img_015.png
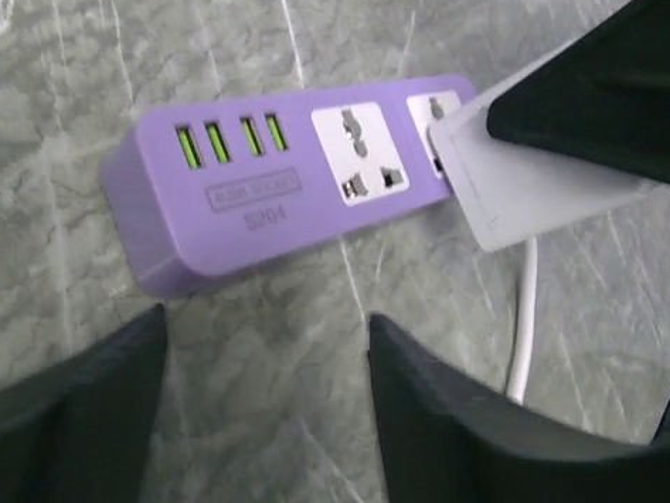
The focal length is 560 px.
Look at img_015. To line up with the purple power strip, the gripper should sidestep left.
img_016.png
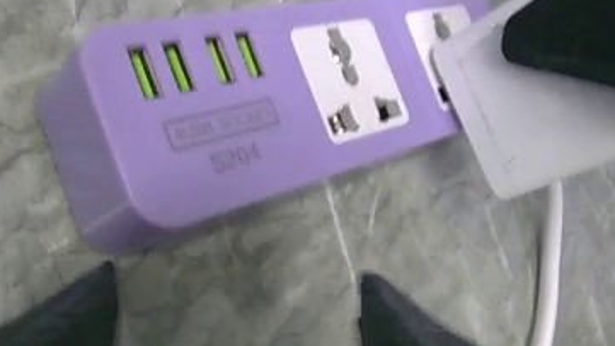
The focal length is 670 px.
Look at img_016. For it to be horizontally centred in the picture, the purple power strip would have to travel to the right.
